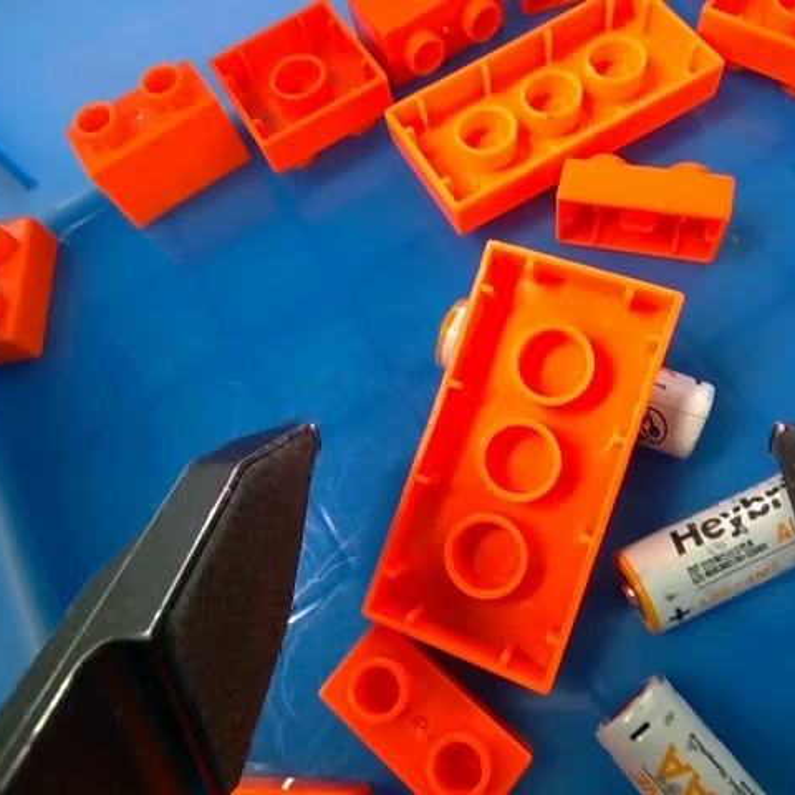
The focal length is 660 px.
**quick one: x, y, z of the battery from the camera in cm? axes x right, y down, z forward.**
(3.3, 5.3, 10.0)

